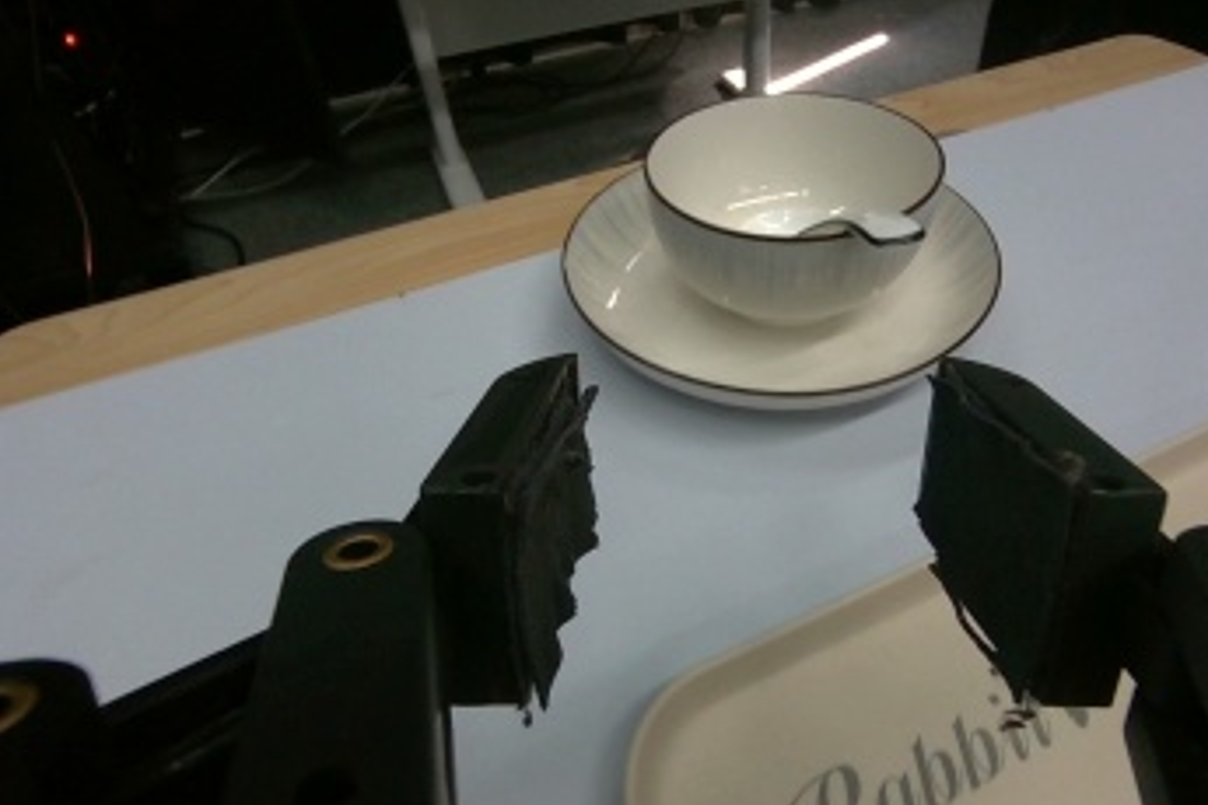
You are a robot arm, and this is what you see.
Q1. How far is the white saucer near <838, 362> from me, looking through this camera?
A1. Looks like 30.4 centimetres.

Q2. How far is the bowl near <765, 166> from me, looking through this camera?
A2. Looks like 33.7 centimetres.

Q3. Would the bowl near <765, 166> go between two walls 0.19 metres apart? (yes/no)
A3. Yes.

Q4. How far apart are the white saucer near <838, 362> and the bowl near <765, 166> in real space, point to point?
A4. My estimate is 9.8 centimetres.

